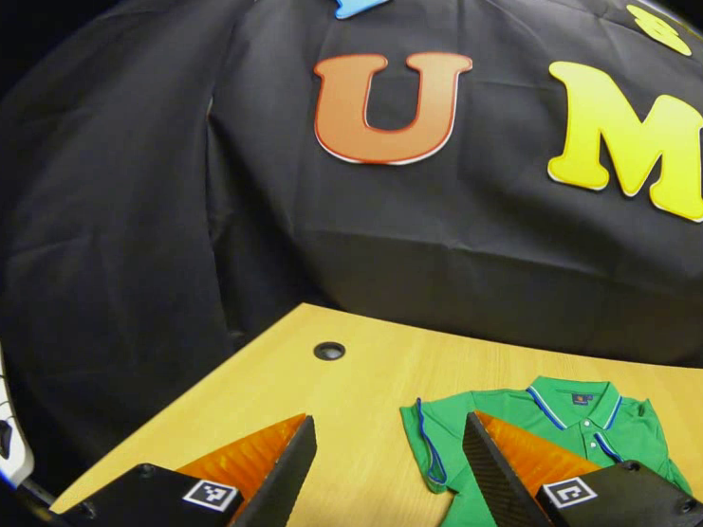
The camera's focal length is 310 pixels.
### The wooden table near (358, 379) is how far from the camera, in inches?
15.8

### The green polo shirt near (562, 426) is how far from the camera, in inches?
10.5

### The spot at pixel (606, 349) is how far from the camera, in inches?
16.3

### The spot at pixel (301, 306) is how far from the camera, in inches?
24.7

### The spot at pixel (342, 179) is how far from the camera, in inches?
21.7

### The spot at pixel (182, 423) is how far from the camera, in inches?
11.1

